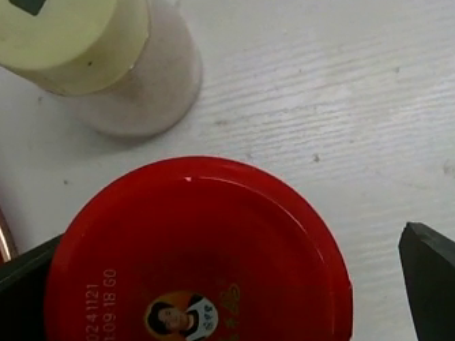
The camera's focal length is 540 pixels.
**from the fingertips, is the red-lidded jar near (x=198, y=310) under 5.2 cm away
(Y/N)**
Y

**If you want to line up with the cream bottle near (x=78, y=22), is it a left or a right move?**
Left

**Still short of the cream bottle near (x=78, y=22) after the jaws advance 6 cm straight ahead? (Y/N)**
N

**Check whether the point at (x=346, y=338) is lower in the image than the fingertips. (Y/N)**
Y

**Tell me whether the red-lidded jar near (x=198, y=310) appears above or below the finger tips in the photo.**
Below

